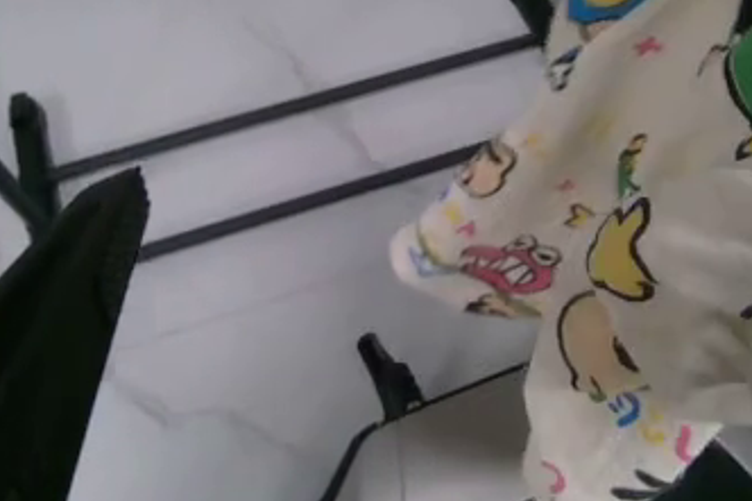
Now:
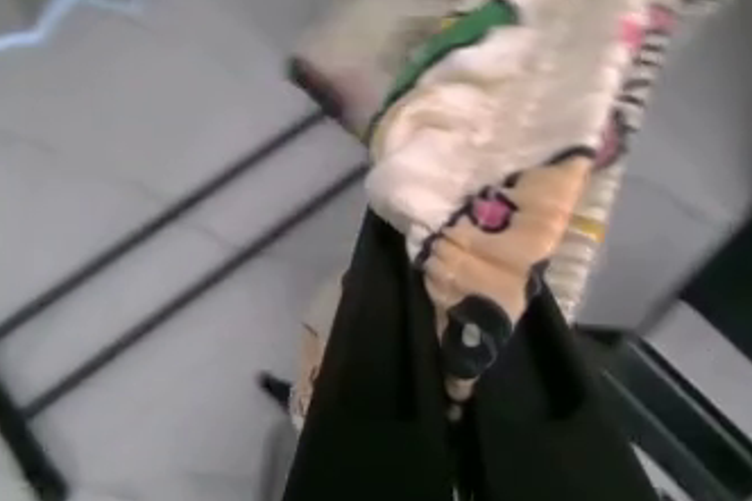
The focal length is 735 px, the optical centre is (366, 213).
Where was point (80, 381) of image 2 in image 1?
[148, 259]
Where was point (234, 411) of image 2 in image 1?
[313, 363]
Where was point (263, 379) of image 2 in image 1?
[364, 339]
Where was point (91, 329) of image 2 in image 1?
[181, 203]
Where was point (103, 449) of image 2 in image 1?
[147, 348]
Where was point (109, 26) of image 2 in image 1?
out of view
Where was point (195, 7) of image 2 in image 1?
out of view
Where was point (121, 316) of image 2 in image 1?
[219, 200]
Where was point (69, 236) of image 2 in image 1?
[192, 88]
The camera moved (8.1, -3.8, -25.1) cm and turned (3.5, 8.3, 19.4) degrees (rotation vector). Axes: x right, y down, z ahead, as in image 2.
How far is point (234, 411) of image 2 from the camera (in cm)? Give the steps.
Match in image 1: (313, 363)
Lens distortion: small
Corrected for the turn = (313, 363) rotated by (-3.5, -8.3, -19.4) degrees = (267, 440)
Parallax in x = 267 - 234 = 33 px
Pixels from centre = 267 - 366 = -99 px
Depth = (focal length * move right - pixels from centre * move ahead) / parallax = (735 * 8.1 - (-99) * (-25.1)) / 33 = (5953.5 - 2484.9) / 33 = 3468.6 / 33 = 105.1 cm
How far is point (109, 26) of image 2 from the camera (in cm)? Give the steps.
Match in image 1: out of view, so can't triangulate
Depth: about 145.9 cm
